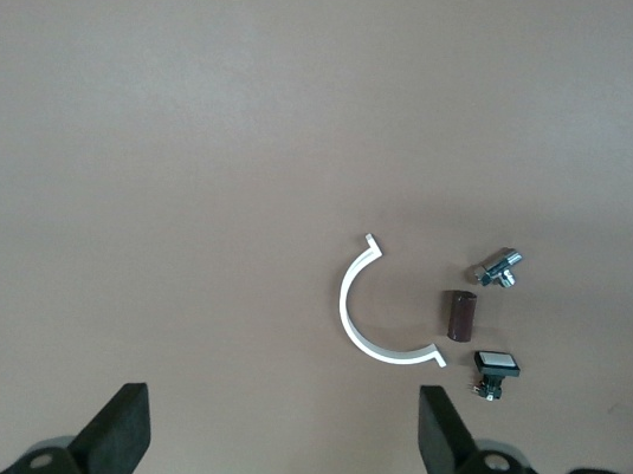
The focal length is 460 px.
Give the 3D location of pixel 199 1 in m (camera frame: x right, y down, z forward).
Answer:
(-0.141, -0.283, 0.547)

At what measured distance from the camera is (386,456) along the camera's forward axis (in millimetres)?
658

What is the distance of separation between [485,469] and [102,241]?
0.61 meters

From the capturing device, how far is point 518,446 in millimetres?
642

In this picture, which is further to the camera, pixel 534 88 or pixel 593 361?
pixel 593 361

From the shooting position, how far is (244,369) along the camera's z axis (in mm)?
643

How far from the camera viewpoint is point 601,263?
583 millimetres

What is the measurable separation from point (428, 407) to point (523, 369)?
55.7 cm

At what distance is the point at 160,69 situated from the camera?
0.57m

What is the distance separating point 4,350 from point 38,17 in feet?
1.52

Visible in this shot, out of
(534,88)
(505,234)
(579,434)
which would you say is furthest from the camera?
(579,434)

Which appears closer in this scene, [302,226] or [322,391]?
[302,226]

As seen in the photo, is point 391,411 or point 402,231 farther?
point 391,411

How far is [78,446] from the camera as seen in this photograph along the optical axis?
4.51 inches

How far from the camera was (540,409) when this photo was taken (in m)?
0.63

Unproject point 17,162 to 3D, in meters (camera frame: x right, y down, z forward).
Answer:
(-0.398, -0.099, 0.601)

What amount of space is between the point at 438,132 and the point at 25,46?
1.732 feet

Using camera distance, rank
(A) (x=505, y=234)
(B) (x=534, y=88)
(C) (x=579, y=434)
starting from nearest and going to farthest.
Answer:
1. (B) (x=534, y=88)
2. (A) (x=505, y=234)
3. (C) (x=579, y=434)

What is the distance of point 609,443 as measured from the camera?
634 mm

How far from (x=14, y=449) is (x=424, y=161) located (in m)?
0.74

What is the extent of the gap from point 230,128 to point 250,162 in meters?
0.05

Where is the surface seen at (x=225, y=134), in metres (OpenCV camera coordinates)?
(-0.115, -0.130, 0.578)

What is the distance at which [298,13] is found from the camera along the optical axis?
54.3 cm
